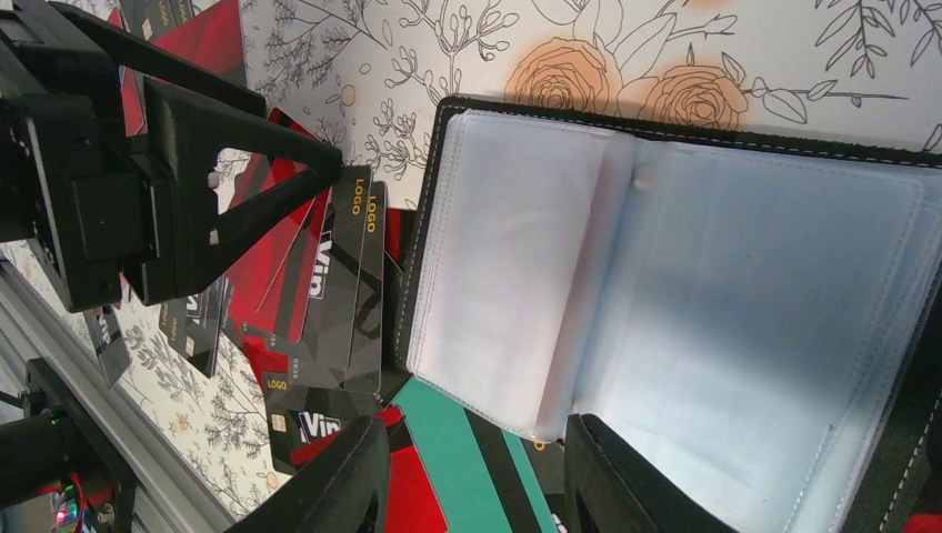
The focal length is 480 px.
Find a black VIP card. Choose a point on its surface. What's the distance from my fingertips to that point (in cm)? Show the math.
Where the fingertips would meet: at (482, 440), depth ≈ 9.5 cm
Black VIP card: at (361, 376), depth ≈ 20.7 cm
Ahead = object depth - fingertip depth = 20.7 - 9.5 = 11.2 cm
Right of the fingertips ≈ -5.0 cm
Down from the fingertips ≈ 1.2 cm
Total distance = √(ahead² + right² + down²) = √(11.2² + (-5.0)² + 1.2²) = 12.3 cm
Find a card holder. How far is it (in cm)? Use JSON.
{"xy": [672, 278], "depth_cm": 12.7}
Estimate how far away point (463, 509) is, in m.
0.18
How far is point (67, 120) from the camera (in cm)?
11.8
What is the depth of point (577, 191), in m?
0.14
